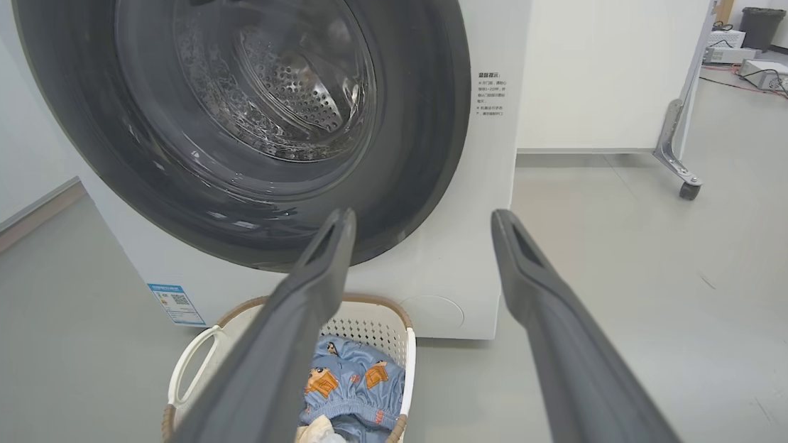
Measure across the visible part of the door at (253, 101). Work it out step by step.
True span ~ 38.9 cm
Opposite edges: (47, 101), (470, 101)
Span in pixels = 470 - 47 = 423 px
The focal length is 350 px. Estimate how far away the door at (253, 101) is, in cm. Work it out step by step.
Depth = focal length * true span / span in pixels = 350 * 38.9 / 423 = 32.2 cm
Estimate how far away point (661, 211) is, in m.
0.940
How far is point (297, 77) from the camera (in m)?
0.389
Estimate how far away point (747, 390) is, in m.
0.519
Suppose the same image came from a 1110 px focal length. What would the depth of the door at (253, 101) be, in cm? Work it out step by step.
Depth = focal length * true span / span in pixels = 1110 * 38.9 / 423 = 102.1 cm
